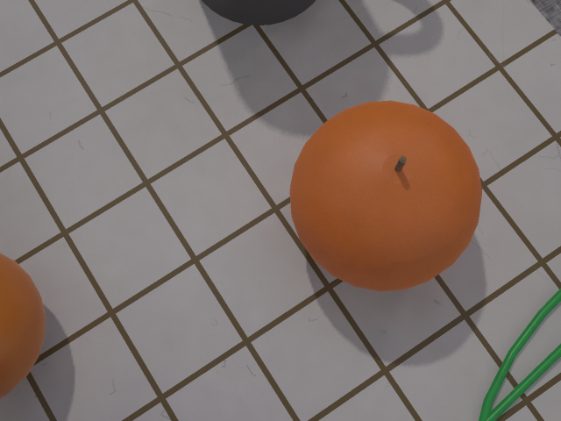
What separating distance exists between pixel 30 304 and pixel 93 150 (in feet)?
0.282

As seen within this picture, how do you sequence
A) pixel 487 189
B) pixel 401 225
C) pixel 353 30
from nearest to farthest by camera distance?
1. pixel 401 225
2. pixel 487 189
3. pixel 353 30

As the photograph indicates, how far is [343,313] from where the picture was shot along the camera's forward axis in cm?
29.5

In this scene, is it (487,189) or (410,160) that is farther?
(487,189)

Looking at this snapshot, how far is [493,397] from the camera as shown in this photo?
0.282m

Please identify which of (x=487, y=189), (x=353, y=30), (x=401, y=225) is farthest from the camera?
(x=353, y=30)

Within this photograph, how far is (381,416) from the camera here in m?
0.284

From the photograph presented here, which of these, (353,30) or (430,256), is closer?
(430,256)

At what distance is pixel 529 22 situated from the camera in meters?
0.331

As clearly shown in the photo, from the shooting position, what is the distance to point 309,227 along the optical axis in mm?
253

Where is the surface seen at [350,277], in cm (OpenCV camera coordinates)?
(2.7, 2.6, 25.7)

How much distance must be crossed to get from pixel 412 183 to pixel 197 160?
11.5cm

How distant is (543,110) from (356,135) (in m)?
0.123

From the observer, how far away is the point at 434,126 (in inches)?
9.79

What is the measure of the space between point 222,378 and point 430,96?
0.533 feet

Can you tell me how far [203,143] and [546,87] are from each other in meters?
0.166

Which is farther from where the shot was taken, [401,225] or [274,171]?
[274,171]

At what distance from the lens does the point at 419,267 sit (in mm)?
247

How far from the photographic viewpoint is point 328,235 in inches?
9.71

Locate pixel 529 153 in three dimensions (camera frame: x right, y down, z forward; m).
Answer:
(0.116, -0.027, 0.313)

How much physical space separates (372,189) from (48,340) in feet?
0.519

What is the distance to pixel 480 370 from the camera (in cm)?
28.8

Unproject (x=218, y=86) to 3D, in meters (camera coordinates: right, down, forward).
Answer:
(-0.030, -0.060, 0.323)
